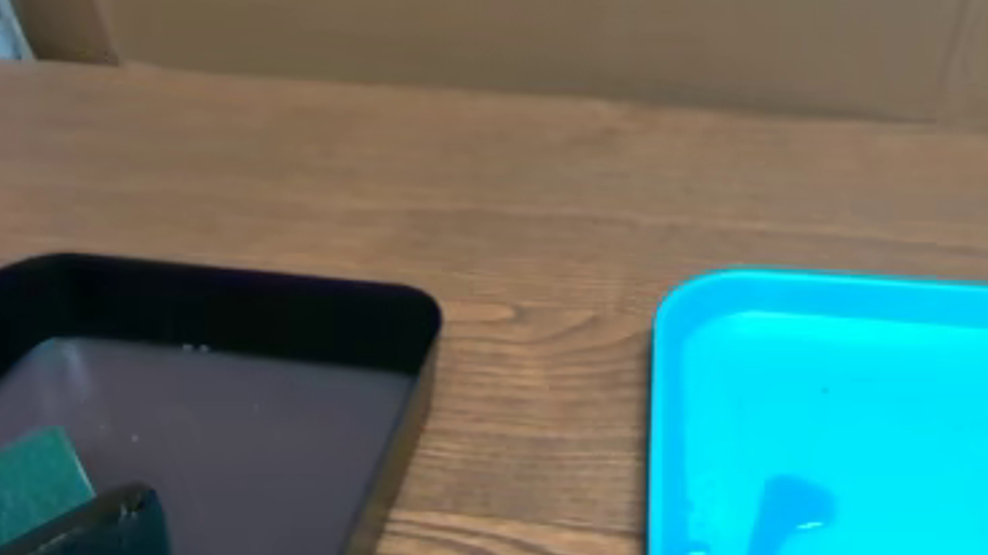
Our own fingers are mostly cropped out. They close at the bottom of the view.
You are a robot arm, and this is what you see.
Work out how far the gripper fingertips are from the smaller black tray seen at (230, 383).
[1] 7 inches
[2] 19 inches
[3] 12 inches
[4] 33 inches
3
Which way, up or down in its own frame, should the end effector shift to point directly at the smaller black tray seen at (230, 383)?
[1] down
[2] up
1
